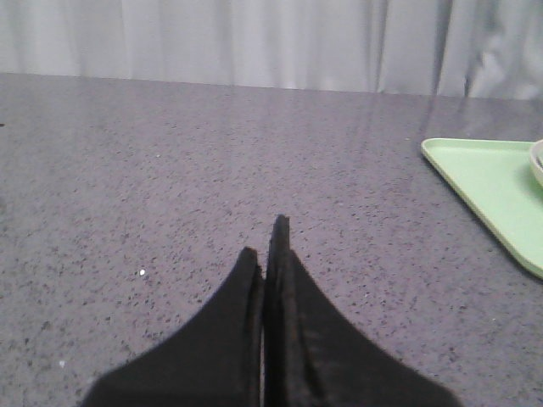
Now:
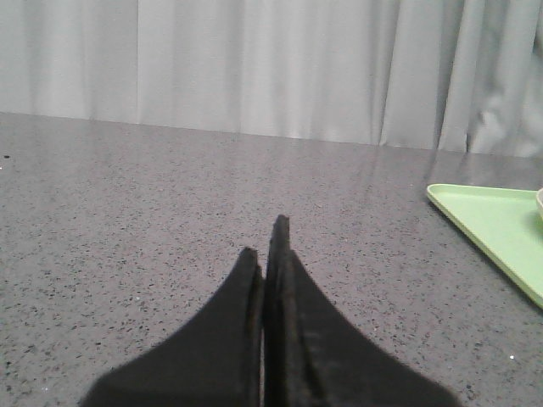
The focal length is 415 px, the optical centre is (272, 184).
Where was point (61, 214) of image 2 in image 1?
[62, 187]
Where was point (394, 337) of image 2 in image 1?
[384, 302]
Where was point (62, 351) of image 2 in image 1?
[75, 327]
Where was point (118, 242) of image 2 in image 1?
[120, 214]
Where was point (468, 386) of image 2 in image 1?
[451, 348]
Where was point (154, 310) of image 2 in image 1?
[158, 284]
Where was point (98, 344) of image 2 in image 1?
[108, 319]
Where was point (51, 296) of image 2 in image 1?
[60, 273]
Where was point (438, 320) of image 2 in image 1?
[426, 284]
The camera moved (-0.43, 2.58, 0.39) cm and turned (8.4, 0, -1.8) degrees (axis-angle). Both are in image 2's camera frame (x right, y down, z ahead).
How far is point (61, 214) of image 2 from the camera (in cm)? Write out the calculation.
Same point in image 1: (62, 187)
Lens distortion: small
Without the rotation = (62, 187) rotated by (-8.4, 0, 1.8) degrees = (59, 242)
Shift in y = 242 - 214 = 28 px
Pixels from centre = 242 - 184 = 58 px
Depth = (focal length × move down - pixels from centre × move ahead) / shift = (415 × 2.58 - 58 × 0.39) / 28 = (1070.7 - 22.62) / 28 = 1048.08 / 28 = 37.4 cm
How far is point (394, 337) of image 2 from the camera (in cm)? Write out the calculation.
Same point in image 1: (384, 302)
Lens distortion: small
Without the rotation = (384, 302) rotated by (-8.4, 0, 1.8) degrees = (385, 375)
Shift in y = 375 - 337 = 38 px
Pixels from centre = 375 - 184 = 191 px
Depth = (focal length × move down - pixels from centre × move ahead) / shift = (415 × 2.58 - 191 × 0.39) / 38 = (1070.7 - 74.49) / 38 = 996.21 / 38 = 26.2 cm
